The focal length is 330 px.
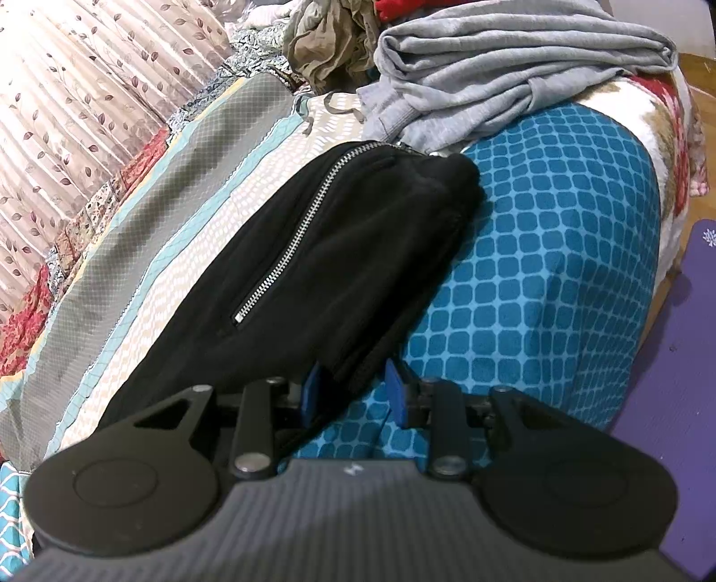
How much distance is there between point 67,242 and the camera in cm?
85.5

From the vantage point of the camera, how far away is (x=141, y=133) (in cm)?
107.4

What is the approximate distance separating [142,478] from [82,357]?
73.7 centimetres

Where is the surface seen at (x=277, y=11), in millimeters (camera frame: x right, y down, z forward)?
(-205, -762, 670)

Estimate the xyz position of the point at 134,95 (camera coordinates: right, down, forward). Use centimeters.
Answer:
(-88.4, -78.3, 97.5)

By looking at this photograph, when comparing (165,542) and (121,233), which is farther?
(121,233)

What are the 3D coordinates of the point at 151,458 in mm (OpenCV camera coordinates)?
(-39, 33, 51)

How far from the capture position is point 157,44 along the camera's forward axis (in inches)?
35.80

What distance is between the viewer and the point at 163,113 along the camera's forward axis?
1083 mm

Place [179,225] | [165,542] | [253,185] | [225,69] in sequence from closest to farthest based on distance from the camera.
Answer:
1. [165,542]
2. [253,185]
3. [179,225]
4. [225,69]

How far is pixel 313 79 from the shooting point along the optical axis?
0.379 m

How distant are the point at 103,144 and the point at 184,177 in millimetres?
881

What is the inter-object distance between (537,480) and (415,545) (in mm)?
26

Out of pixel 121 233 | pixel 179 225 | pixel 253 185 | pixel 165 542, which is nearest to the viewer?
pixel 165 542

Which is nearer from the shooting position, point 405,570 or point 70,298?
point 405,570

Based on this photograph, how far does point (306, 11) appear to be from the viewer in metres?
0.307

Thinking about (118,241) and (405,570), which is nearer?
(405,570)

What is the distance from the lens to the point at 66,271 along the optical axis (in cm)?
82.4

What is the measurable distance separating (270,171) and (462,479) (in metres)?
0.296

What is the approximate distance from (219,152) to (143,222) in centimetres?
21.8

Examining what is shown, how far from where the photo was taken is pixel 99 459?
4.6 cm

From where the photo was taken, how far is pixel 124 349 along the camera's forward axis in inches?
12.31
